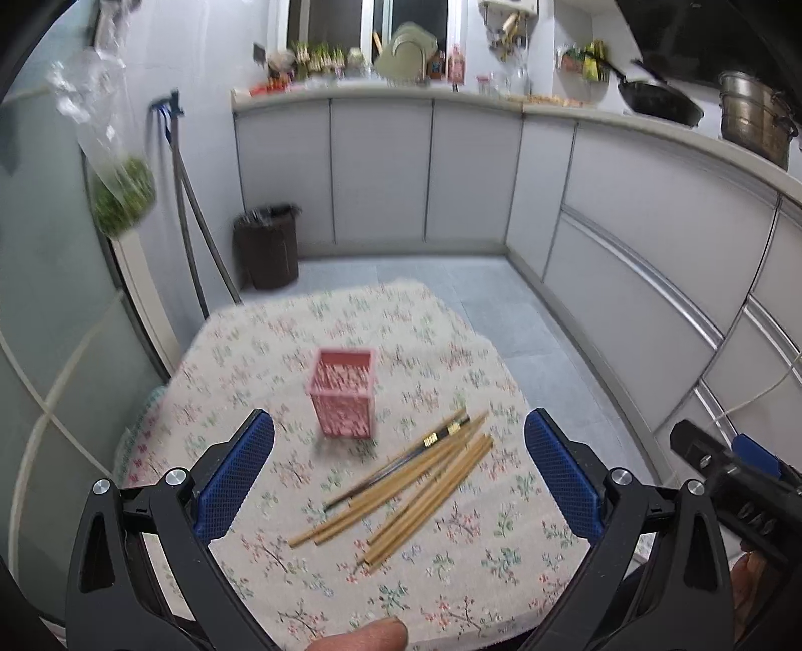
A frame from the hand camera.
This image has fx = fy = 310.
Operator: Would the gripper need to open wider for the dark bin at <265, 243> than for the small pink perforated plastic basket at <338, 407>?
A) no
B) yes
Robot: B
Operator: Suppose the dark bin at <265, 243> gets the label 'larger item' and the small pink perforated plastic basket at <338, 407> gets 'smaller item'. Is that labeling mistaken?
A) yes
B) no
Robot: B
